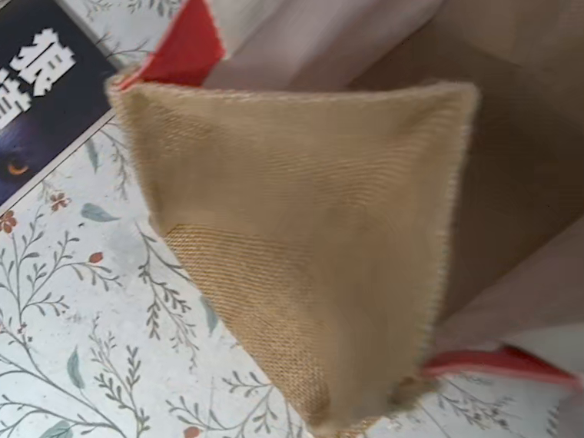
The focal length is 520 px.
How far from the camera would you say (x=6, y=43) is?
41.0 centimetres

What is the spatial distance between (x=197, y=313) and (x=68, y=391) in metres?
0.109

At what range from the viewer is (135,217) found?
0.385 meters

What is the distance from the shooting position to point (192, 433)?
0.355 metres

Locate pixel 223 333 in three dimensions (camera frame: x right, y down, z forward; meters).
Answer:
(-0.048, 0.075, 0.373)

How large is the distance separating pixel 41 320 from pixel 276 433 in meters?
0.182

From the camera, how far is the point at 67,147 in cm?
39.3

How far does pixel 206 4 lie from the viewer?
0.171 meters

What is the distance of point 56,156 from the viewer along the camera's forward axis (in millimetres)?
390

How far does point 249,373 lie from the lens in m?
0.369

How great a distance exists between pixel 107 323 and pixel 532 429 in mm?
269

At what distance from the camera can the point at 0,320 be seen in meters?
0.352

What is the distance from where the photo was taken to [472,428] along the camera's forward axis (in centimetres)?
37.9

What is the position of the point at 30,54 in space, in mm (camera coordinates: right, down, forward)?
(-222, -137, 410)

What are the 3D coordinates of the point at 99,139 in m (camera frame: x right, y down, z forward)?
(-0.151, -0.061, 0.398)
